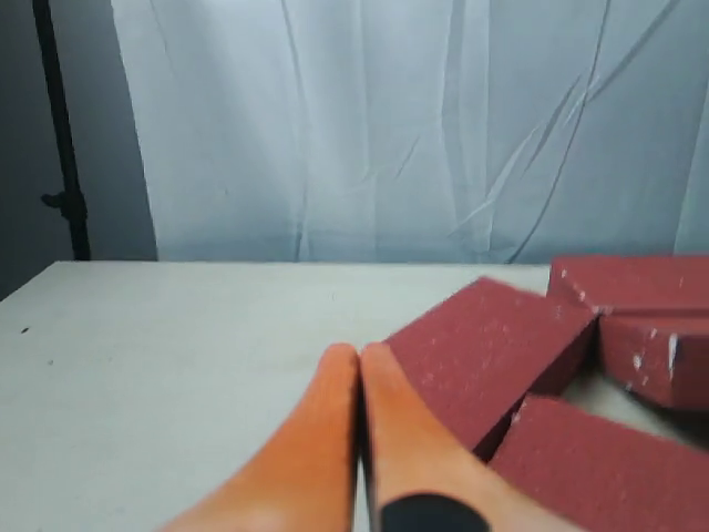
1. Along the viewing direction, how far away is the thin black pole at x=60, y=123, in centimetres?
~70.8 cm
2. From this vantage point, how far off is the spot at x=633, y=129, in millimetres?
~691 mm
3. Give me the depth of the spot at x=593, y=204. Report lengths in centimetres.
~73.0 cm
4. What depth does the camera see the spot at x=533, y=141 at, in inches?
~27.7 in
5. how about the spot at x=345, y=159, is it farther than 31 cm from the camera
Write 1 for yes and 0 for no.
1
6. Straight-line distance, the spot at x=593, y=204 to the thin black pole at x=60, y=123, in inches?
~27.7 in
